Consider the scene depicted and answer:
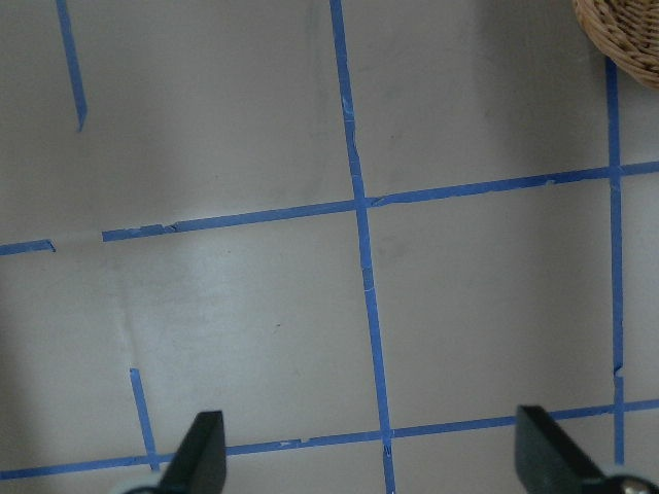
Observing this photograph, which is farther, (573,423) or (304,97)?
(573,423)

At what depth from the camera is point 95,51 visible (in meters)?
0.428

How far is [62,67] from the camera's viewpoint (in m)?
0.431

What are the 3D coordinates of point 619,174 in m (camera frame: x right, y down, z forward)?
(0.264, -0.067, 0.438)

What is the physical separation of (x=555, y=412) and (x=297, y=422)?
262 millimetres

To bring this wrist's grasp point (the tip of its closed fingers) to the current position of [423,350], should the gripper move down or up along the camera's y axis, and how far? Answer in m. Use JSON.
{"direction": "down", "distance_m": 0.045}

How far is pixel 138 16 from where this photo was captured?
0.422 m

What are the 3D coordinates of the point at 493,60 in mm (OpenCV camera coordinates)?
(143, -165, 422)

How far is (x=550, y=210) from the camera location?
445 millimetres

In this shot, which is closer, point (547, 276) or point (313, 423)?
point (547, 276)

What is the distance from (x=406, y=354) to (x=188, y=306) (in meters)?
0.219

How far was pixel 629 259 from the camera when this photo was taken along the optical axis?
452 millimetres

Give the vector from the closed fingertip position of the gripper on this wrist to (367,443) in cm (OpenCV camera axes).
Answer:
(2.5, 14.4, 33.3)

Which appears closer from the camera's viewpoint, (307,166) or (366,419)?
(307,166)

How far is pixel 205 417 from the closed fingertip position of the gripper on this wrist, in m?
0.053

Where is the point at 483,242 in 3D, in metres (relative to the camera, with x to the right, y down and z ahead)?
(0.143, -0.004, 0.452)

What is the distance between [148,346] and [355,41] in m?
0.351

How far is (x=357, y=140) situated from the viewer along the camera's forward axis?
437 mm

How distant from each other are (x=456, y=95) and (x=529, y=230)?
0.142 m

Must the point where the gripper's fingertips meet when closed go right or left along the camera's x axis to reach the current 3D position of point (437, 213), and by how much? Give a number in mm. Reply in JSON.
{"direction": "right", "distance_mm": 87}

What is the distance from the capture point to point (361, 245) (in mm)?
455

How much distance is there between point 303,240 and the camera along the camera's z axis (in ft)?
1.493

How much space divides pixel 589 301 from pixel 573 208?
0.304ft

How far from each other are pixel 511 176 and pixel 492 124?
0.051 metres

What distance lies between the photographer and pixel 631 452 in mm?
490
